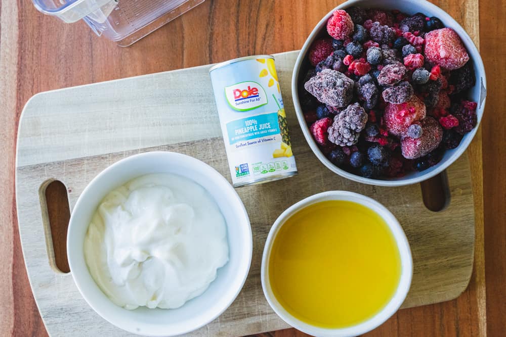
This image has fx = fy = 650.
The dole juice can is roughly 5 cm across.
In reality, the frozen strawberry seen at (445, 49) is 3 cm wide.
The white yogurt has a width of 11 cm.
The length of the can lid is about 5 cm.
